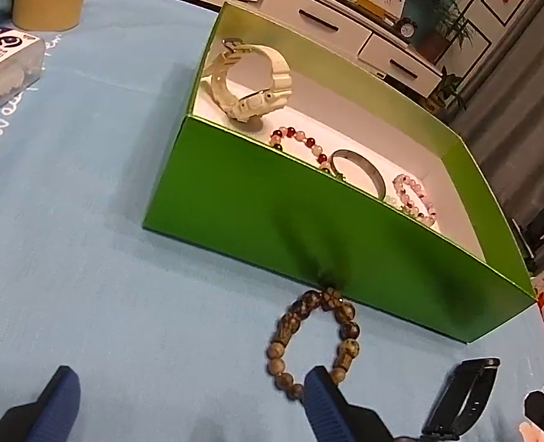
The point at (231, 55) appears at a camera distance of 0.279 m.
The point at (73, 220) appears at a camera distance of 0.172 m.
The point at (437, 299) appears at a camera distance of 0.234 m.
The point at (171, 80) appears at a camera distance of 0.300 m.
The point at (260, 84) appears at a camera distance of 0.340 m.
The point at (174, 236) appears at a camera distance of 0.195 m.
